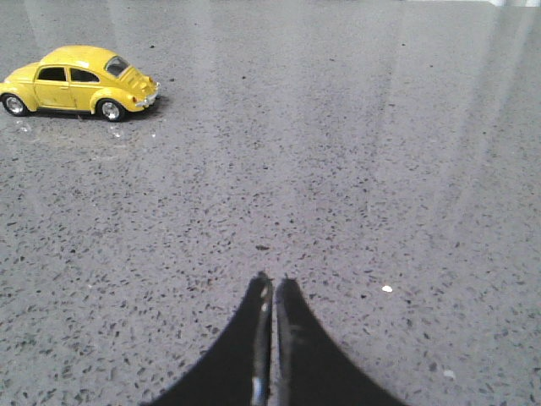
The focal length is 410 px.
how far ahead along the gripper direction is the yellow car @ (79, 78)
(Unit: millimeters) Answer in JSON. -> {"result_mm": 192}
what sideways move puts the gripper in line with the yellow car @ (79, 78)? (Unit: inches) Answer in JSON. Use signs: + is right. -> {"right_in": -5.0}
